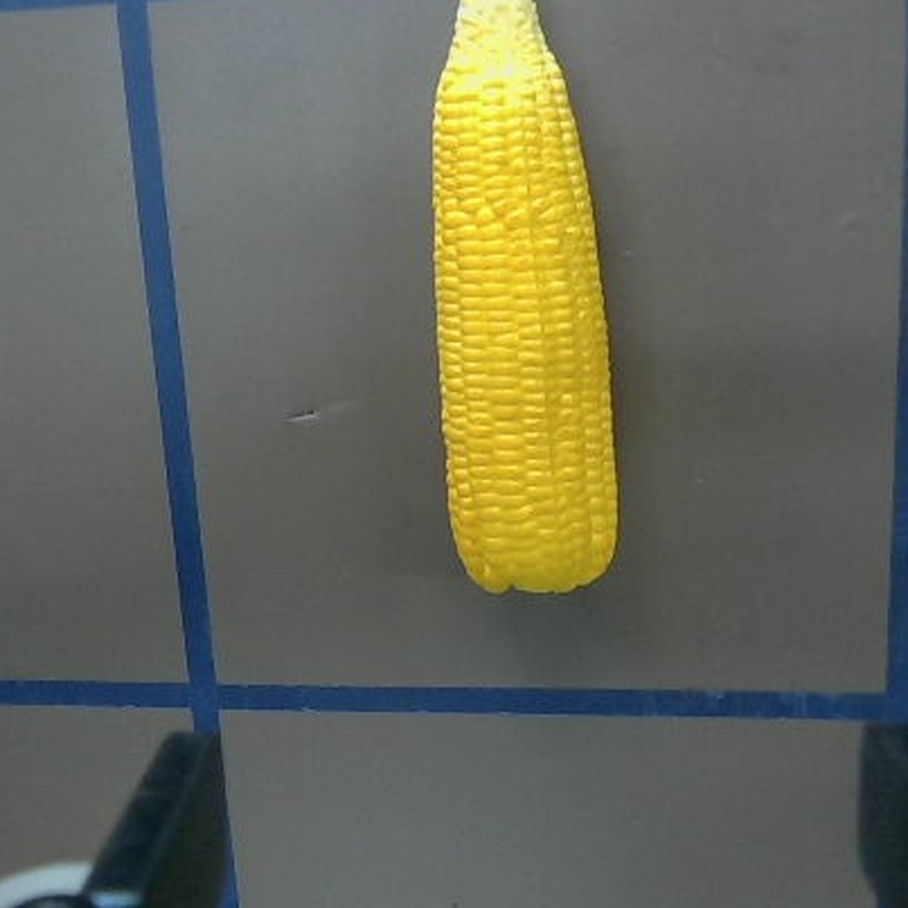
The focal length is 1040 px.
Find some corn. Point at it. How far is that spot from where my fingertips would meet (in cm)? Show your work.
Where the fingertips would meet: at (533, 752), depth ≈ 16.0 cm
Corn: at (523, 330), depth ≈ 28.7 cm
Ahead = object depth - fingertip depth = 28.7 - 16.0 = 12.7 cm
Right of the fingertips ≈ 0.7 cm
Down from the fingertips ≈ -7.0 cm
Distance = √(ahead² + right² + down²) = √(12.7² + 0.7² + (-7.0)²) = 14.5 cm
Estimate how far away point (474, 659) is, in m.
0.358
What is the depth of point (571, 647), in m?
0.353
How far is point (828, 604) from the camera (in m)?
0.339
